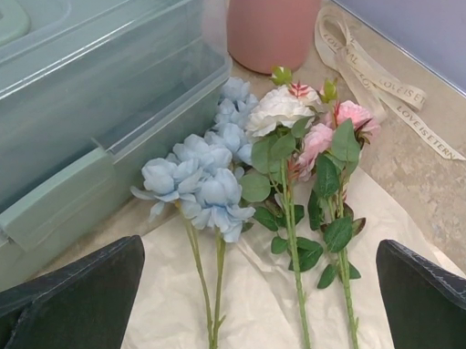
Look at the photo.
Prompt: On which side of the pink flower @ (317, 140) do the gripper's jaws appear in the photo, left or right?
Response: left

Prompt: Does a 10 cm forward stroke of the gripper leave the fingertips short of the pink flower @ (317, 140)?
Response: yes

